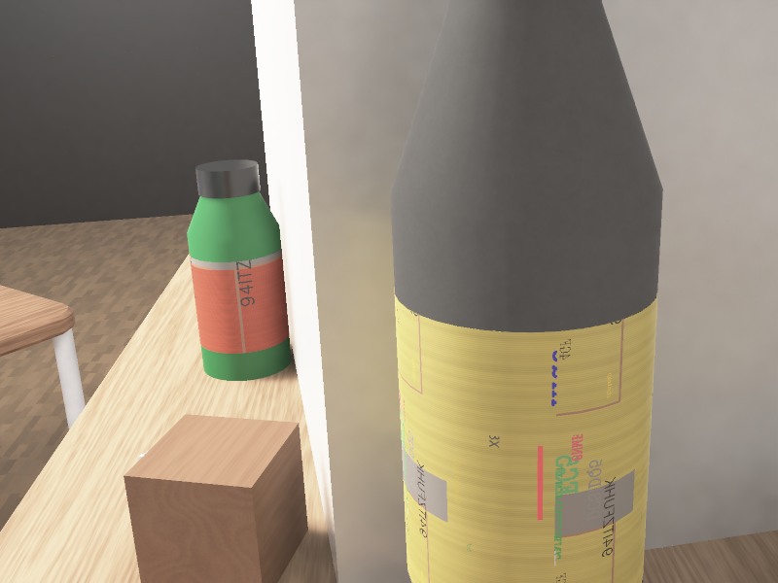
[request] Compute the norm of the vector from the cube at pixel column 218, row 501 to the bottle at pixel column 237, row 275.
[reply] Approx. 17.3 cm.
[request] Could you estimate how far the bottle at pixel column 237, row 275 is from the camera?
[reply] Approx. 42.7 cm.
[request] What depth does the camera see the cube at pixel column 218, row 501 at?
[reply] Approx. 27.0 cm.
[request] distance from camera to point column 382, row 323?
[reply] Approx. 25.6 cm.
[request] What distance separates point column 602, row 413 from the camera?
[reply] Approx. 18.7 cm.
